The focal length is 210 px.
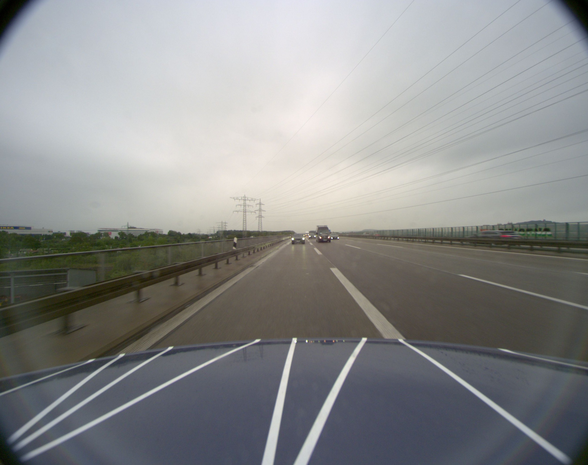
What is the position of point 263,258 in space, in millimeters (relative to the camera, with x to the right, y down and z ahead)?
(-2097, 1515, 13564)

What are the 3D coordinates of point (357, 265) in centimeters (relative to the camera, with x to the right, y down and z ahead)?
(326, 156, 1072)

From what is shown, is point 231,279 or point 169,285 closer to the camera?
point 169,285

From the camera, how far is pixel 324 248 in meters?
21.3

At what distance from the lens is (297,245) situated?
2763cm

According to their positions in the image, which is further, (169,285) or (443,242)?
(443,242)

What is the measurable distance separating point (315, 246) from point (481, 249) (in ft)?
51.5

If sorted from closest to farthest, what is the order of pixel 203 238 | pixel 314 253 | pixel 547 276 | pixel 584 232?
pixel 547 276, pixel 314 253, pixel 584 232, pixel 203 238

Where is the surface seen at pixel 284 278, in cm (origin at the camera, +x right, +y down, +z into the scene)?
(-40, 164, 773)

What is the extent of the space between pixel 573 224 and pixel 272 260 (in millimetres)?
39209

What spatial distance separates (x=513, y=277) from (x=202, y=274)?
36.5 ft

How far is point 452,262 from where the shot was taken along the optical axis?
1094 cm

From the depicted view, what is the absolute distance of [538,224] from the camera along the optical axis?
1160 inches

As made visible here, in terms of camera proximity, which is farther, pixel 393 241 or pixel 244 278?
pixel 393 241

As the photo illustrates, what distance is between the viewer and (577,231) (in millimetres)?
25500

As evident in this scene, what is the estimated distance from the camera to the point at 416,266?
973 centimetres

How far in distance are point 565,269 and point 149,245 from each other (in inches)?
2115

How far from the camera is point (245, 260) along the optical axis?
11730mm

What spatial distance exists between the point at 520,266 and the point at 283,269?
1061 cm

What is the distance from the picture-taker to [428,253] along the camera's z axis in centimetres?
1460

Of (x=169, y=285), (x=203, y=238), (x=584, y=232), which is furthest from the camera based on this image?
(x=203, y=238)

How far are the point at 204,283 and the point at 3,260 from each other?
430ft

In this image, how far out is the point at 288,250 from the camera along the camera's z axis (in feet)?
64.8
